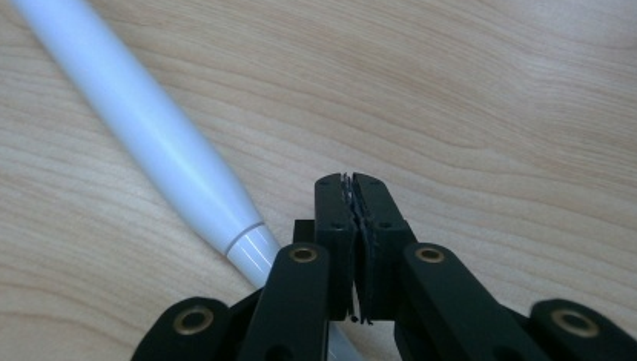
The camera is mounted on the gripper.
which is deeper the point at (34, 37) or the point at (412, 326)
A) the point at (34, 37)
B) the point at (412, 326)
A
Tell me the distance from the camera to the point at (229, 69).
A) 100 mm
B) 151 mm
B
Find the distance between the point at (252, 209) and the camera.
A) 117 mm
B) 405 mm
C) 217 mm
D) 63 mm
A
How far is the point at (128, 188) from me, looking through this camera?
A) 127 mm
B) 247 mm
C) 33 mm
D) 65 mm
A
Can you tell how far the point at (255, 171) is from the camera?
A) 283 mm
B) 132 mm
B
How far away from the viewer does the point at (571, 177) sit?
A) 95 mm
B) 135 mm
B
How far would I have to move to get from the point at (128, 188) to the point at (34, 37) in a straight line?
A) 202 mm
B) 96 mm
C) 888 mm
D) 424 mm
B
